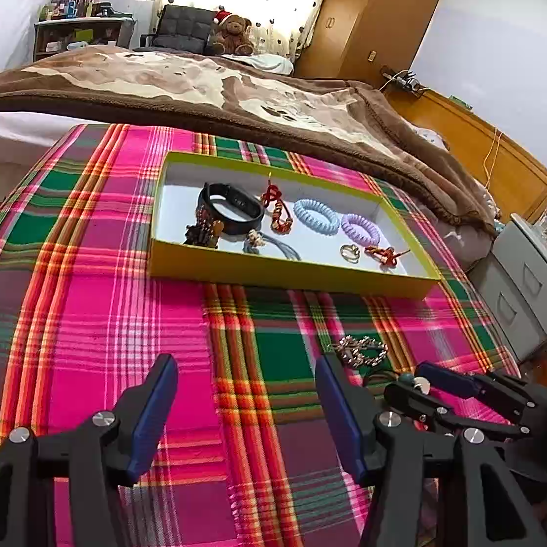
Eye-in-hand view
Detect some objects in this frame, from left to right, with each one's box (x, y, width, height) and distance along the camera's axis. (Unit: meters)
yellow box: [149, 151, 292, 148]; 0.196 m
black fitness band: [198, 183, 66, 52]; 0.285 m
brown teddy bear: [211, 11, 42, 45]; 1.830 m
red string bracelet: [260, 173, 33, 62]; 0.297 m
light blue coil bracelet: [293, 199, 47, 36]; 0.331 m
gold ring: [340, 244, 20, 20]; 0.297 m
purple coil bracelet: [341, 214, 39, 33]; 0.339 m

